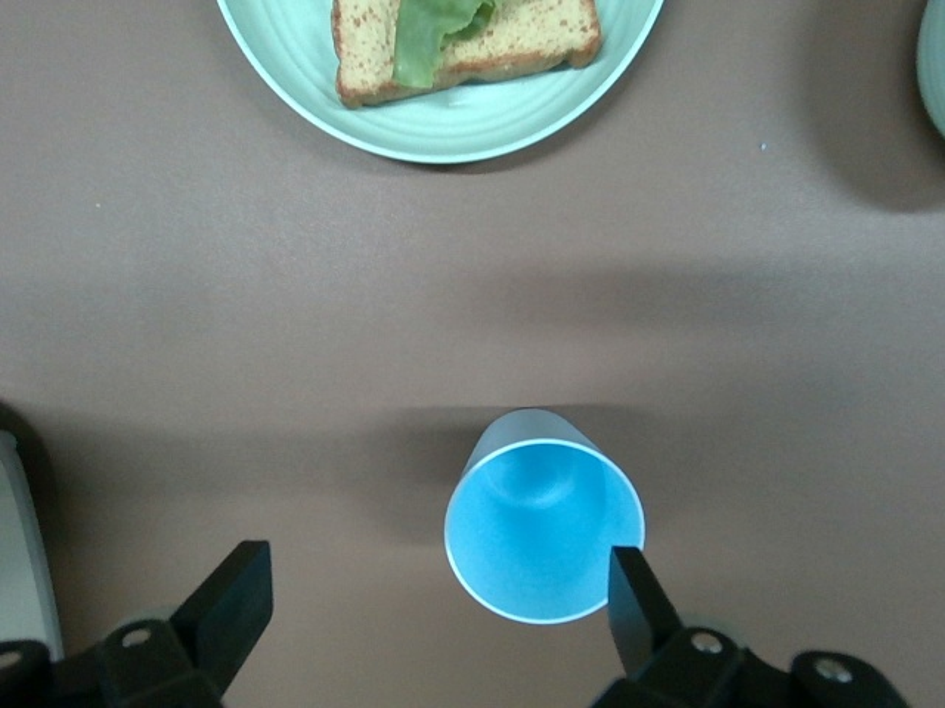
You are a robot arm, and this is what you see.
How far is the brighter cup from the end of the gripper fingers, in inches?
5.7 in
